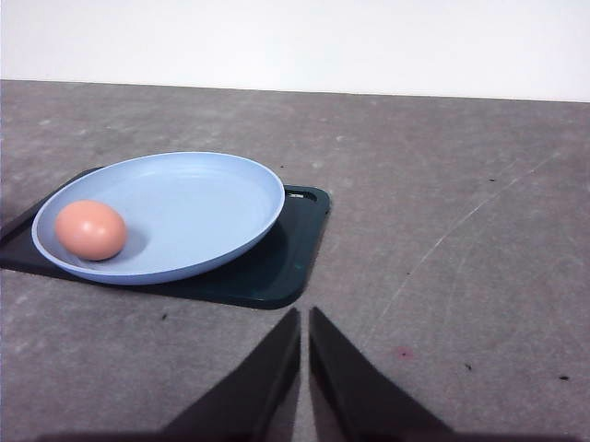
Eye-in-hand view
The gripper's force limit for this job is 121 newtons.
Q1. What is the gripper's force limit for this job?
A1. 121 newtons

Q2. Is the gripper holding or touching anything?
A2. No, it appears empty.

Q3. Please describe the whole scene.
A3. A light blue oval plate with a rounded orange-pink object on it sits on a flat black tray on the left. The tray is on a worn grey-brown surface with a few marks, and there is a pale wall behind. Dark gripper tips are visible at the bottom of the view.

Q4. How far does pixel [537, 389] lie from the point of view of this shot? [m] Tell me briefly.
A4. Close to 0.234 m.

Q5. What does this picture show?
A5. It shows a light blue plate holding a rounded orange-pink item, set on a black tray on a grey-brown surface in front of a gripper.

